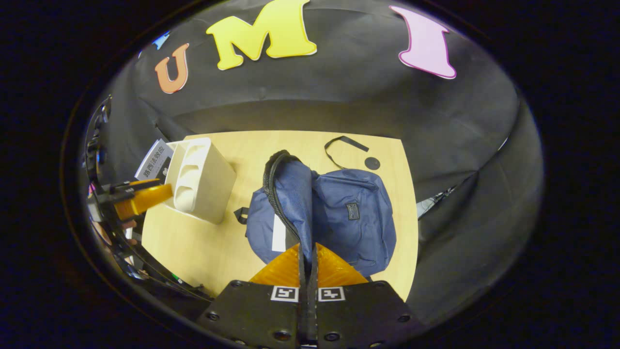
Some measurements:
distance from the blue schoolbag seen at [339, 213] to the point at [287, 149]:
34 centimeters
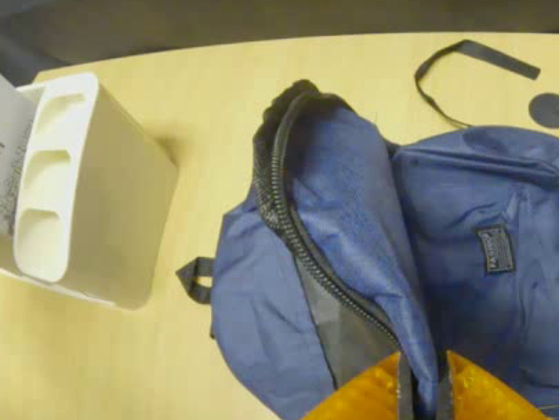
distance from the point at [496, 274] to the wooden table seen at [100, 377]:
51 centimeters
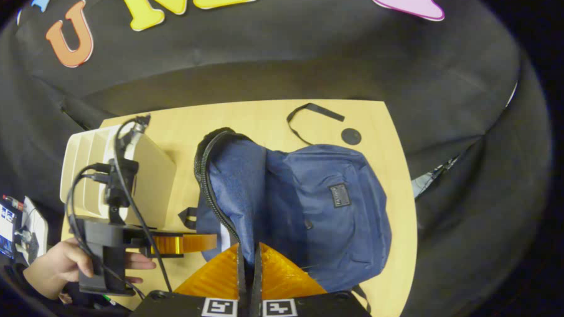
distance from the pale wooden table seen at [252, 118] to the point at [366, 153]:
34 centimeters
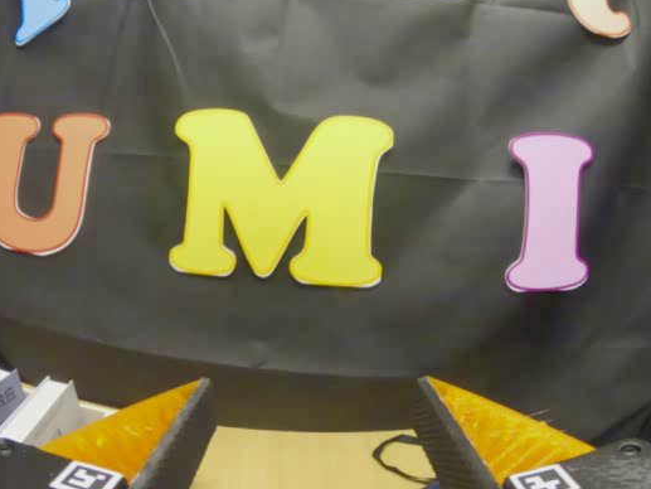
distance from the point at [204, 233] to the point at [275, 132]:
22 centimeters
